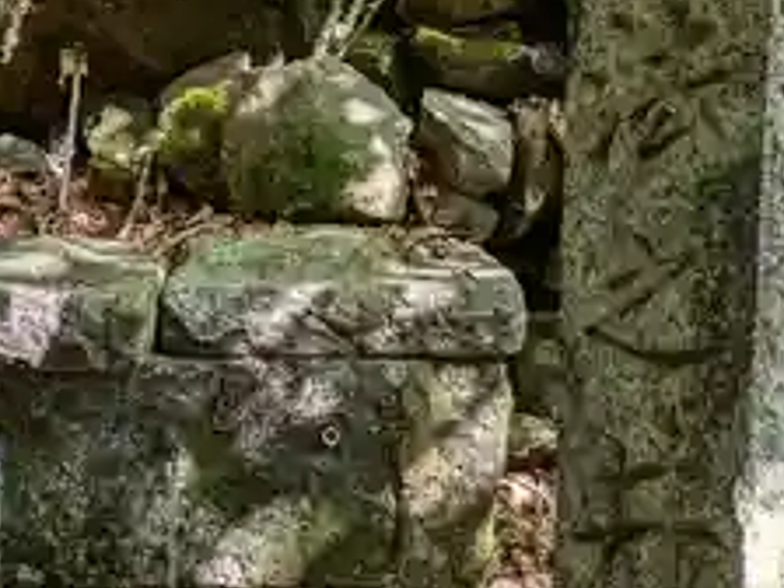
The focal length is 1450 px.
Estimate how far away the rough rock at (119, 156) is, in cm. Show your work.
Endpoints: (119, 101), (119, 200)
Physical size ≈ 22.9 cm
Size in pixels = 200 - 101 = 99 px
Depth = focal length * physical size / size in pixels = 1450 * 22.9 / 99 = 335.4 cm
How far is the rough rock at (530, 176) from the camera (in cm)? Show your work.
Endpoints: (528, 98), (522, 238)
Physical size ≈ 32.1 cm
Size in pixels = sqrt((528 - 522)^2 + (238 - 98)^2) = 140 px
Depth = focal length * physical size / size in pixels = 1450 * 32.1 / 140 = 332.5 cm
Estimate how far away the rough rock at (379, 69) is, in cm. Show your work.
Endpoints: (346, 50), (410, 101)
Physical size ≈ 19.4 cm
Size in pixels = sqrt((410 - 346)^2 + (101 - 50)^2) = 82 px
Depth = focal length * physical size / size in pixels = 1450 * 19.4 / 82 = 343.0 cm
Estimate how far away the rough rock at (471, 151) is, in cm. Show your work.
Endpoints: (465, 96), (465, 196)
Physical size ≈ 22.3 cm
Size in pixels = 196 - 96 = 100 px
Depth = focal length * physical size / size in pixels = 1450 * 22.3 / 100 = 323.4 cm
